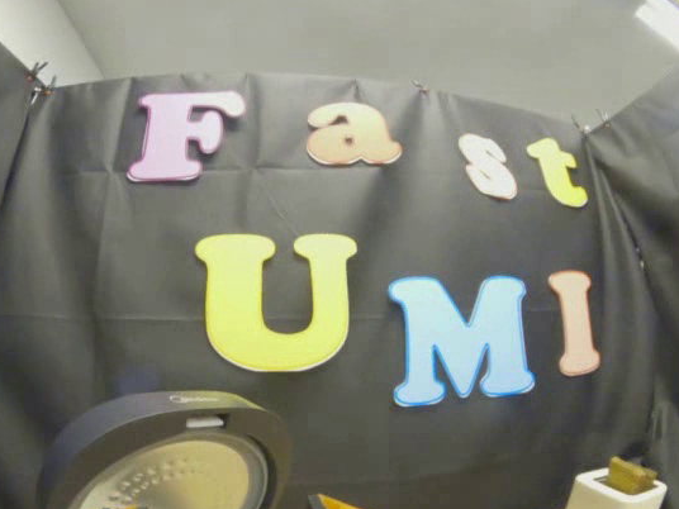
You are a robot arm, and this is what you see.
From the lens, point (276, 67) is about 119.3 in away.
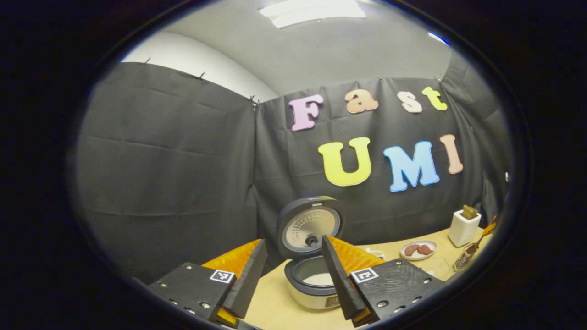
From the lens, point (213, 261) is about 3.6 in away.
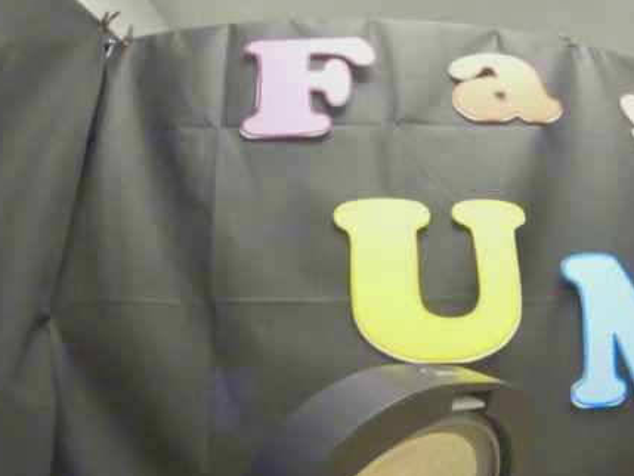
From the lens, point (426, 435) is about 9.7 in away.
